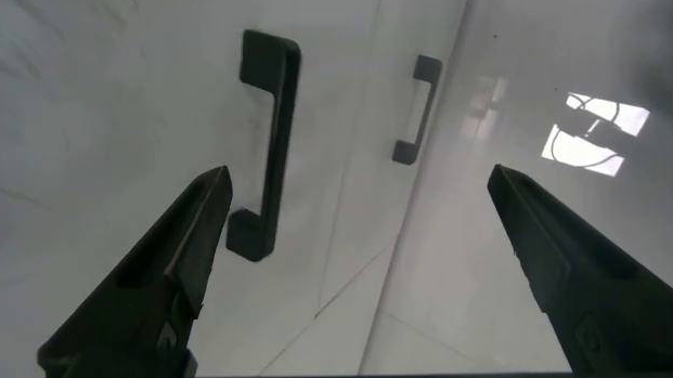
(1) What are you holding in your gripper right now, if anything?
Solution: Nothing, the gripper is empty.
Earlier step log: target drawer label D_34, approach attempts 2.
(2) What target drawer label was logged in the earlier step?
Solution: The target drawer label was D_34.
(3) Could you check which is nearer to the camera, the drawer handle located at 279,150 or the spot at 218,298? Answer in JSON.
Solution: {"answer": "drawer handle located at 279,150"}
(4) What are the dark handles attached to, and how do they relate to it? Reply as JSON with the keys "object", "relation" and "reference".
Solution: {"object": "dark handles", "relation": "on", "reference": "pale panels"}
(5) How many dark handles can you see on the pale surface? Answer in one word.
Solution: Two
